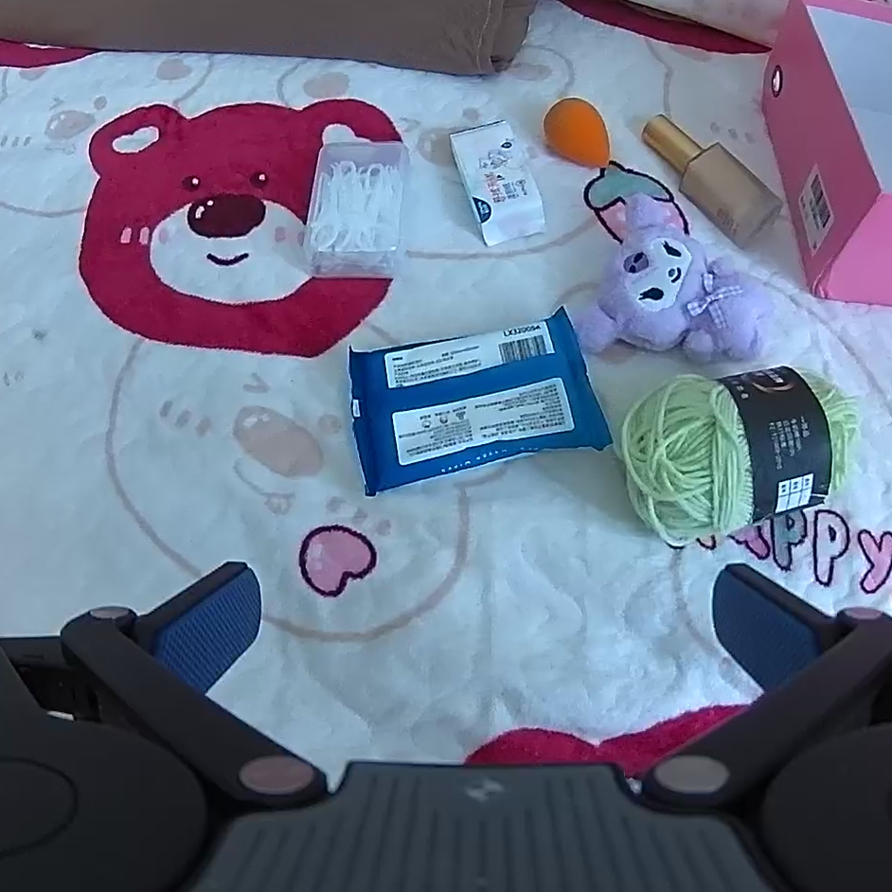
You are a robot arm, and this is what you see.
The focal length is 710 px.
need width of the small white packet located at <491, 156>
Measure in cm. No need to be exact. 4 cm
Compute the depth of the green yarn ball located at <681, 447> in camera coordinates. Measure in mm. 308 mm
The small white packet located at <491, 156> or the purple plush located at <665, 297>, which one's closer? The purple plush
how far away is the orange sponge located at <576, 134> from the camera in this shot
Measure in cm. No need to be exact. 44 cm
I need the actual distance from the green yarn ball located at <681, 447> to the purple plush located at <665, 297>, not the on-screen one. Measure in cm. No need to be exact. 11 cm
